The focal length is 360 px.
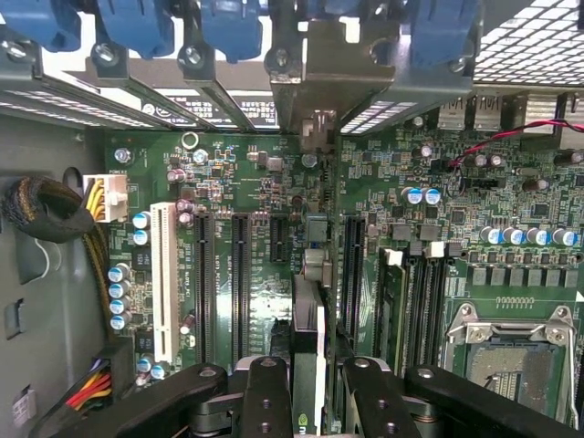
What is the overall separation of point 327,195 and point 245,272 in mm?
62

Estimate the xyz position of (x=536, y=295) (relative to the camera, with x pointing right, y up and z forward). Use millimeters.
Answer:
(140, -41, 203)

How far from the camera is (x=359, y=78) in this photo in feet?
0.277

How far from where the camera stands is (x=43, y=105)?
11.8 centimetres

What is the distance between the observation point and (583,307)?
0.672 feet

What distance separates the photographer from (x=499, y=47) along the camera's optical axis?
0.361 feet

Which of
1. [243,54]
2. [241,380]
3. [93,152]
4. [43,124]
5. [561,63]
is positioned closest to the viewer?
[243,54]

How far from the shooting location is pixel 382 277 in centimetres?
19.7

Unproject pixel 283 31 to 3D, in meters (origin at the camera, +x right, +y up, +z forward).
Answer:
(-0.002, 0.043, 0.079)

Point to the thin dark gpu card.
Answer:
(308, 320)

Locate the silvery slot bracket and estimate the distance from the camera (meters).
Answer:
(320, 82), 0.087 meters

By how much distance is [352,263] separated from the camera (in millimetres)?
197

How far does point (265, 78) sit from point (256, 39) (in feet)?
0.059

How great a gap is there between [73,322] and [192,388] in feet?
0.407

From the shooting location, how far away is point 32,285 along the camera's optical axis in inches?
5.99

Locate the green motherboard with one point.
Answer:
(265,192)

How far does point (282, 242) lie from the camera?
196mm

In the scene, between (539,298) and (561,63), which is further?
(539,298)

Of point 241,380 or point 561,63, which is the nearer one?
point 241,380

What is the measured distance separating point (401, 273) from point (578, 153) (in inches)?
4.43
